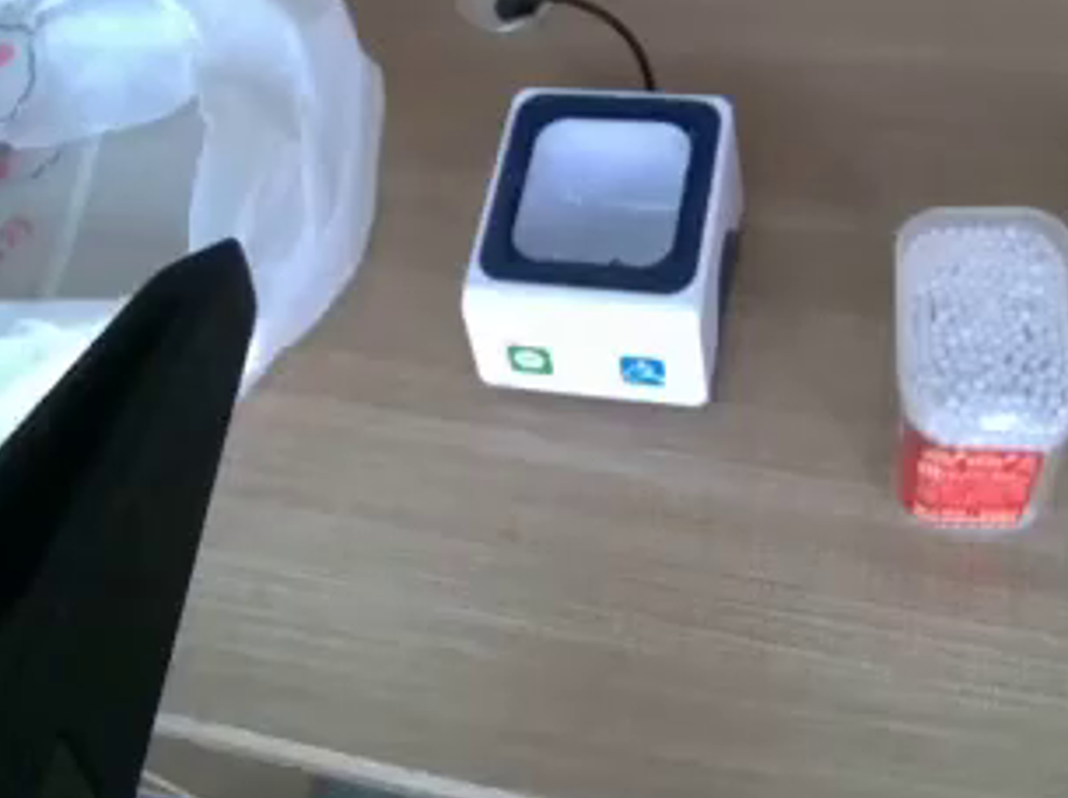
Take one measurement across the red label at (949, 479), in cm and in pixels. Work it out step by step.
Real size ≈ 4.5 cm
Edge pixels: (904, 471), (1031, 495)
Size in the image = √((1031 − 904)² + (495 − 471)²) = 129 px
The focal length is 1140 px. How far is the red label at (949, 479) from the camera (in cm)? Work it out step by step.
Distance = focal length × real size ÷ size in the image = 1140 × 4.5 ÷ 129 = 39.8 cm
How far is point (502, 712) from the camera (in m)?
0.406
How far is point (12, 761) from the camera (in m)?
0.070
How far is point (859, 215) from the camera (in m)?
0.512
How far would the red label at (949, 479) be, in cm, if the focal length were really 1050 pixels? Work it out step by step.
Distance = focal length × real size ÷ size in the image = 1050 × 4.5 ÷ 129 = 36.6 cm
